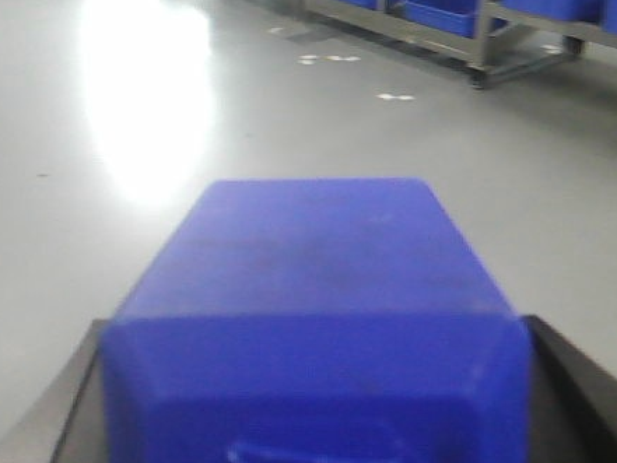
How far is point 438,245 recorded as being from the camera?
0.329ft

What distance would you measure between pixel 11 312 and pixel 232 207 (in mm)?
1777

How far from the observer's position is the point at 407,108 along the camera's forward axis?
2744mm

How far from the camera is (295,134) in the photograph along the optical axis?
8.431 ft

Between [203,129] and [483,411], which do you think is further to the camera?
[203,129]

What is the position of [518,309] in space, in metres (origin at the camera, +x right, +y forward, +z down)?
(0.494, 1.643, 0.183)

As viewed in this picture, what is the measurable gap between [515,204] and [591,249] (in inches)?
11.29

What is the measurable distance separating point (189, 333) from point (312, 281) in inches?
0.73

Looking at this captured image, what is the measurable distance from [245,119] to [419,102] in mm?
709

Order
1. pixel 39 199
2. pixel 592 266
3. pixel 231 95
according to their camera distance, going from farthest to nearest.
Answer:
pixel 231 95 → pixel 39 199 → pixel 592 266

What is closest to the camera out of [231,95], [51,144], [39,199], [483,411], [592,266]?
[483,411]

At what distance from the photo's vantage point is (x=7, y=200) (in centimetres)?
220.6

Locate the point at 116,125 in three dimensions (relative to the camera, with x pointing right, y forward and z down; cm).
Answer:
(-75.1, 270.0, -41.8)

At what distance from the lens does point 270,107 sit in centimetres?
282.2

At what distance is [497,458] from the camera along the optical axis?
73mm

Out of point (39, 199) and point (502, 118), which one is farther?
point (502, 118)

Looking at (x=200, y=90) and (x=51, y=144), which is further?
(x=200, y=90)

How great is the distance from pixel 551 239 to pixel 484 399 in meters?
1.928

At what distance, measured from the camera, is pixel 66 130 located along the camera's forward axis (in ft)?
8.717

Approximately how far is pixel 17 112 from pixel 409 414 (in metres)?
3.048

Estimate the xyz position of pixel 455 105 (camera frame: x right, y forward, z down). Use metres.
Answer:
(0.591, 2.737, -0.506)

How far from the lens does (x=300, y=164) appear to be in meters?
2.355

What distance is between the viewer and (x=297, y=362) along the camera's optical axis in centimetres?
7.6
